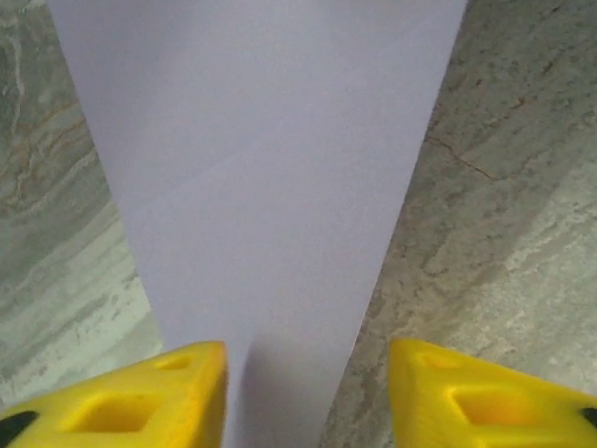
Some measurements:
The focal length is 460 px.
Question: How far are the gripper fingertips from the paper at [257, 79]? Use millimeters. Tell me briefly.
Answer: The fingertips are 59mm from the paper.

